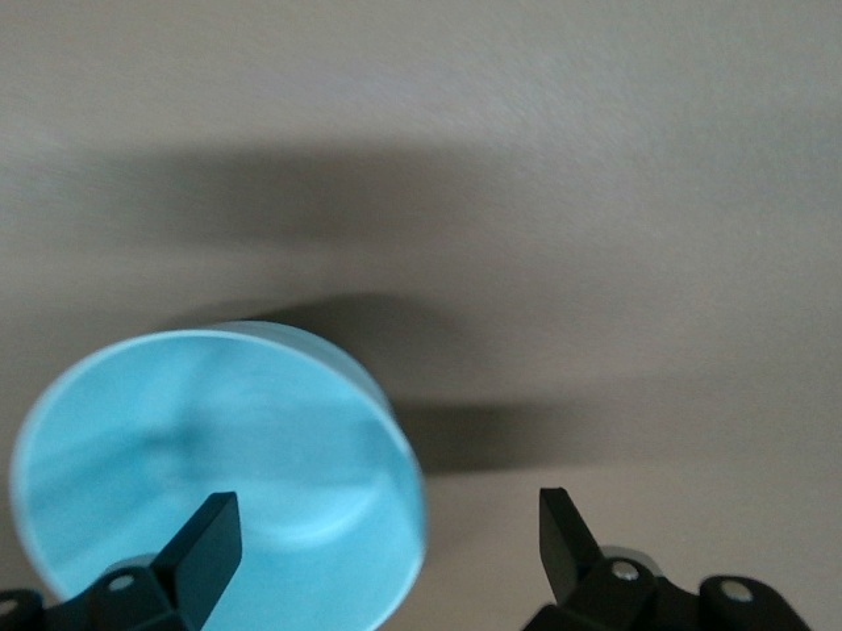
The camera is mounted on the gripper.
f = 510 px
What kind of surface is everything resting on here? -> It's a plain, smooth greyish-beige surface with soft shadows across it.
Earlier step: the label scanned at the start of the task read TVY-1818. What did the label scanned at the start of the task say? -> TVY-1818
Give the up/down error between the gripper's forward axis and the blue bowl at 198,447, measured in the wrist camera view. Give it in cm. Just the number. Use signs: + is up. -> 0.5
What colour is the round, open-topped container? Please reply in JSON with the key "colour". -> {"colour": "light blue"}
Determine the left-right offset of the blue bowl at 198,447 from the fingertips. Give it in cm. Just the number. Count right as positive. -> -7.7
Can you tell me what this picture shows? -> An open, round container seen from above on a plain surface, with the two dark fingers of a gripper reaching in from the bottom edge.
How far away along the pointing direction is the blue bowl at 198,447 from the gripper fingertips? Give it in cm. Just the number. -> 3.5
